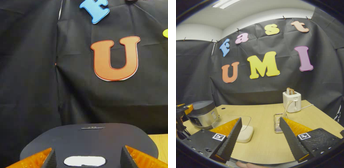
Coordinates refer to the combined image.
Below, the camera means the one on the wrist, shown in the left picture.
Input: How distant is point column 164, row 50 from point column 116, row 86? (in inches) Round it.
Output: 13 in
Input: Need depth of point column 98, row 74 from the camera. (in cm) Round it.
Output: 81 cm
